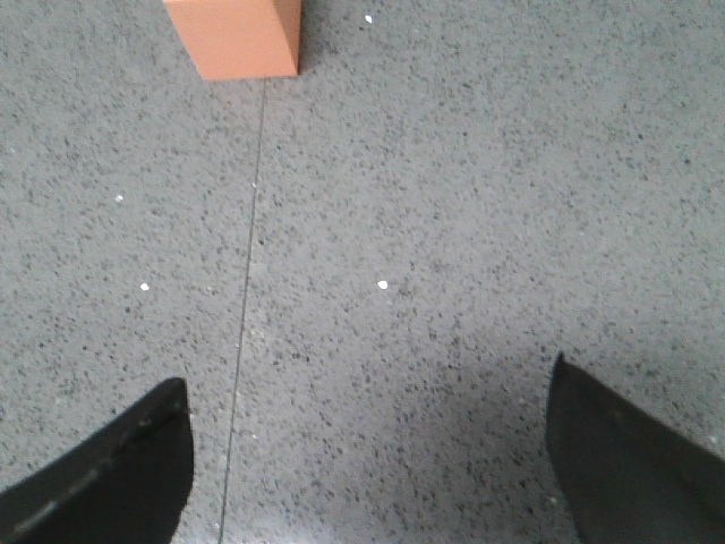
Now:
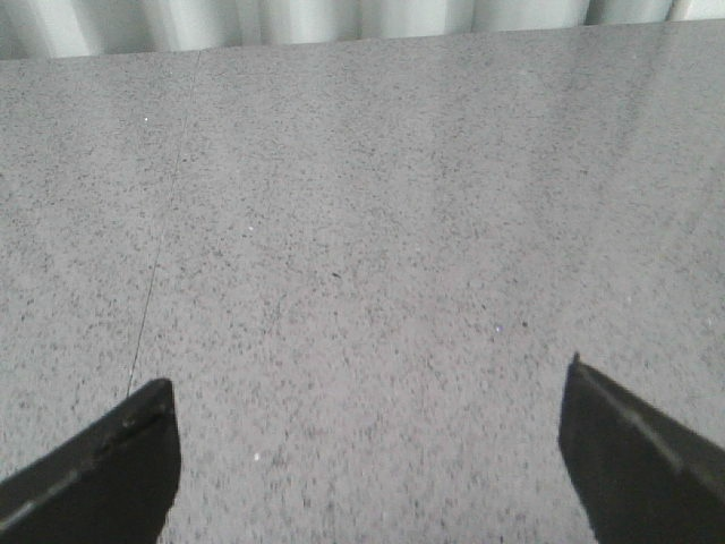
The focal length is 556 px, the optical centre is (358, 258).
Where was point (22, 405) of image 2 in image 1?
[156, 209]
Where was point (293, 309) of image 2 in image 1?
[420, 127]
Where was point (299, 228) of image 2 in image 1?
[428, 24]
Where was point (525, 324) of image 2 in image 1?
[688, 161]
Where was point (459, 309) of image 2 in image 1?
[611, 138]
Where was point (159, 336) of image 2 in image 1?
[279, 147]
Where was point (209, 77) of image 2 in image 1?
out of view
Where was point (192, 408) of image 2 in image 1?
[317, 227]
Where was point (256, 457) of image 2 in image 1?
[382, 282]
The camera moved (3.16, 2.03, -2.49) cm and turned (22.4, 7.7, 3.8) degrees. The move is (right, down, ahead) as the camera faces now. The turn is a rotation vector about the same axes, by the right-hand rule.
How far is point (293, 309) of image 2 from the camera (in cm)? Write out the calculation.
Same point in image 1: (420, 127)
Lens distortion: small
Without the rotation = (420, 127) rotated by (-22.4, -7.7, -3.8) degrees = (342, 346)
Disparity in x = 342 - 293 = 49 px
Pixels from centre = 342 - 358 = -16 px
Depth = (focal length * move right - pixels from centre * move ahead) / disparity = (556 * 3.16 - (-16) * (-2.49)) / 49 = (1756.96 - 39.84) / 49 = 1717.12 / 49 = 35.0 cm
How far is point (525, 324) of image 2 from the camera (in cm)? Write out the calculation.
Same point in image 1: (688, 161)
Lens distortion: small
Without the rotation = (688, 161) rotated by (-22.4, -7.7, -3.8) degrees = (594, 362)
Disparity in x = 594 - 525 = 69 px
Pixels from centre = 594 - 358 = 236 px
Depth = (focal length * move right - pixels from centre * move ahead) / disparity = (556 * 3.16 - 236 * (-2.49)) / 69 = (1756.96 - (-587.64)) / 69 = 2344.6 / 69 = 34.0 cm
